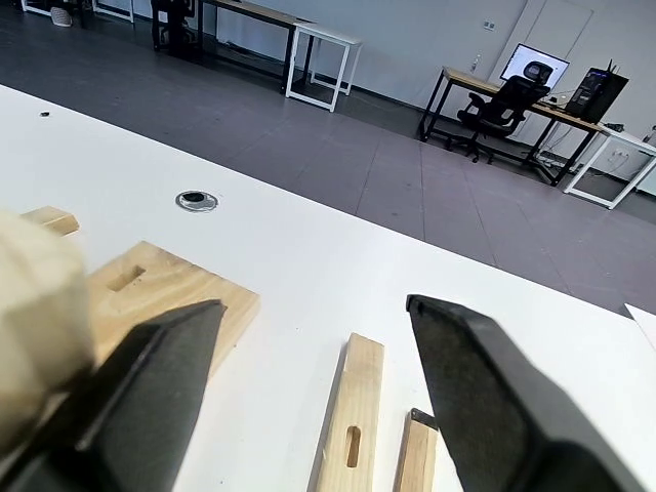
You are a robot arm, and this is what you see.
<question>Next, the distance between the point at (222,371) and the point at (584,328).
a. 0.12 meters
b. 0.29 meters
c. 0.45 meters
d. 0.19 meters</question>
<answer>c.</answer>
<question>So how far is the point at (637,359) from the point at (156,349)?
a. 0.98 meters
b. 0.54 meters</question>
<answer>b.</answer>
<question>Tell me the distance from the viewpoint to the point at (222,371).
a. 0.24 meters
b. 0.05 meters
c. 0.03 meters
d. 0.11 meters</question>
<answer>a.</answer>
<question>Can you tell how far the point at (194,209) is from the camera?
a. 1.42 meters
b. 2.70 meters
c. 0.39 meters
d. 0.75 meters</question>
<answer>c.</answer>
<question>Find the depth of the point at (637,359).
a. 0.67 meters
b. 0.39 meters</question>
<answer>b.</answer>
<question>From the camera's point of view, is the point at (317,406) more than 0.5 meters away?
a. No
b. Yes</question>
<answer>a.</answer>
<question>Compare the depth of the point at (439,340) and the point at (584,328); which is closer to the camera?
a. the point at (439,340)
b. the point at (584,328)</question>
<answer>a.</answer>
<question>What is the direct line distance between the point at (194,209) and the point at (439,340)?
a. 0.38 meters
b. 0.13 meters
c. 0.23 meters</question>
<answer>a.</answer>
